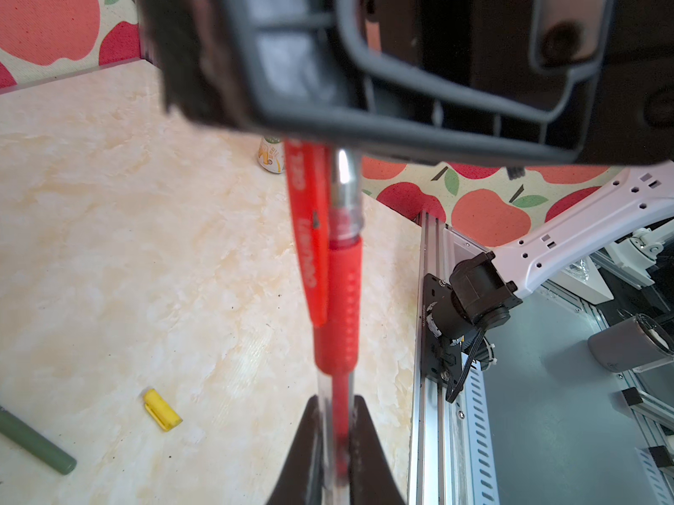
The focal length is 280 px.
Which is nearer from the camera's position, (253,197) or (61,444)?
(61,444)

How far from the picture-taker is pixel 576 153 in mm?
66

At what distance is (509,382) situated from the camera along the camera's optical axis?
490 millimetres

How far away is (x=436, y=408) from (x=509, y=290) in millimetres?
182

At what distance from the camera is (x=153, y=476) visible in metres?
0.245

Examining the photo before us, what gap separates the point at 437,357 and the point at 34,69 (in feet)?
2.584

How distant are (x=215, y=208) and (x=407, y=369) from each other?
1.218ft

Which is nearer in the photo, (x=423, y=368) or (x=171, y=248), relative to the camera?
(x=171, y=248)

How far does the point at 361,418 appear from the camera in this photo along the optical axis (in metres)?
0.081

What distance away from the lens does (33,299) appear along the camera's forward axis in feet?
0.917

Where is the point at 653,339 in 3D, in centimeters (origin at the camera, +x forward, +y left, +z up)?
(56.5, -62.2, -15.9)

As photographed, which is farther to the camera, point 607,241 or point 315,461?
point 607,241

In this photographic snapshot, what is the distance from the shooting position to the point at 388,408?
1.218 feet

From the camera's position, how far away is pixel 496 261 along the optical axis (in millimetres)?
387

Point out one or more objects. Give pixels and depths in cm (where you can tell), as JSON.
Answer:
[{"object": "red pen", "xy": [343, 306]}, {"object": "table", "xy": [111, 219], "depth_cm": 36.0}, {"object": "dark green pen", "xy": [2, 420], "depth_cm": 22.0}, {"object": "yellow cap", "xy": [162, 410], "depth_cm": 26.4}]

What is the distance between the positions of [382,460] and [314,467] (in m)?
0.016

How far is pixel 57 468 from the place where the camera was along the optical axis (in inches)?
8.68

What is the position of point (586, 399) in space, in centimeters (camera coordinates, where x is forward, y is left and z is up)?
(54.9, -47.6, -26.2)
